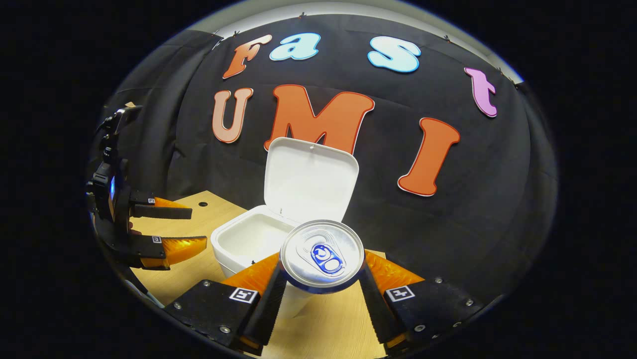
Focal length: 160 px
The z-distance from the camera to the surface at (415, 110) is 14.7 inches.
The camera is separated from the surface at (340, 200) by 12.4 inches.
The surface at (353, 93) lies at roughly 16.2 inches from the camera.
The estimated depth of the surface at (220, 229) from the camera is 9.2 inches.
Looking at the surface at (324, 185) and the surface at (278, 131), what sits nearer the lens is the surface at (324, 185).
